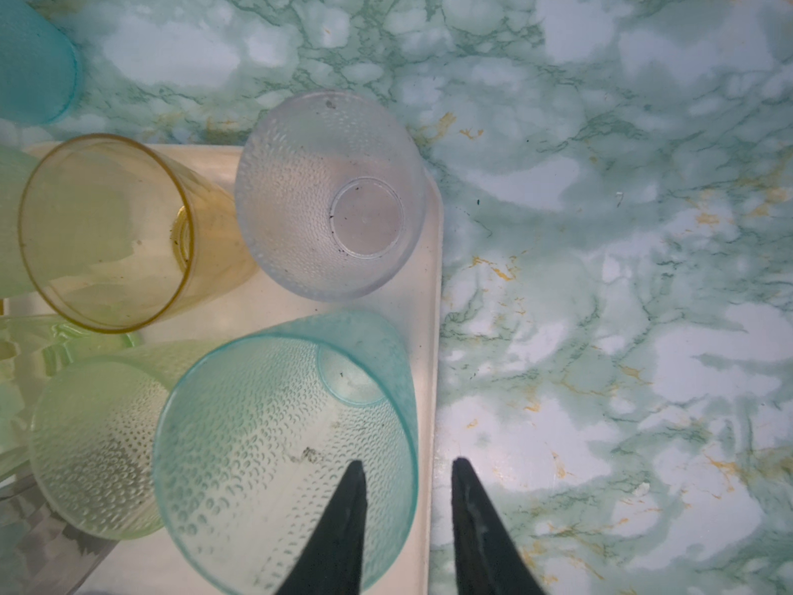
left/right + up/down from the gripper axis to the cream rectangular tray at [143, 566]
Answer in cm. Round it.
Left by 18 cm, down by 18 cm.

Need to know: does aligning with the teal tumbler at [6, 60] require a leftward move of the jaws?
Yes.

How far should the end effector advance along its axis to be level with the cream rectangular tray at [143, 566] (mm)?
64 mm.

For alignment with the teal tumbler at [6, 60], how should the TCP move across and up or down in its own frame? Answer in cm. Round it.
Left by 20 cm, up by 10 cm.

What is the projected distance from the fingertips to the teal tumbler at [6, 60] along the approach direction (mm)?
142 mm.

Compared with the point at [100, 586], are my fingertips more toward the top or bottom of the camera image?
Top.

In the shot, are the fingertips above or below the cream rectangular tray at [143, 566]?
Above.

